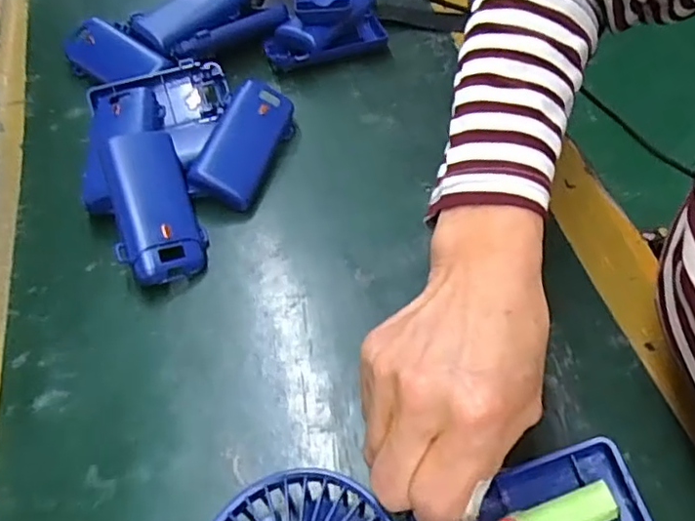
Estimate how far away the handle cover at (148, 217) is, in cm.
35.6
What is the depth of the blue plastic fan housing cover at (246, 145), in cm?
39.7
